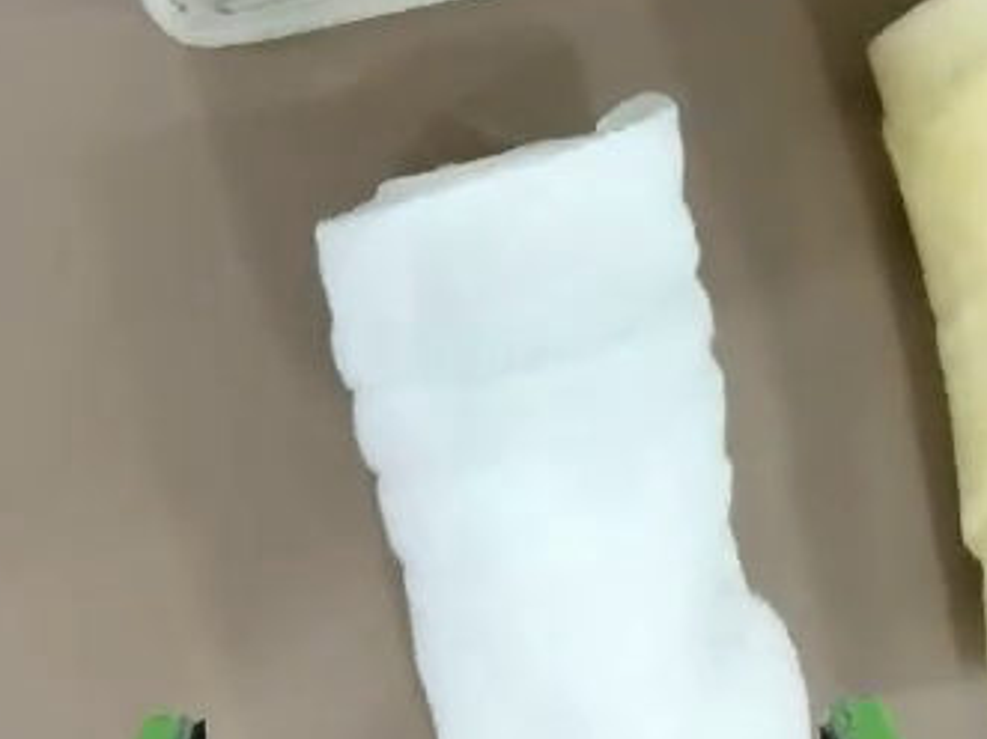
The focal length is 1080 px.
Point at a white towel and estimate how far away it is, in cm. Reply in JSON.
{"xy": [517, 299], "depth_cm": 20.8}
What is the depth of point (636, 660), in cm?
22.4
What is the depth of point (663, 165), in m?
0.214
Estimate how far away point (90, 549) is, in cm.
25.9
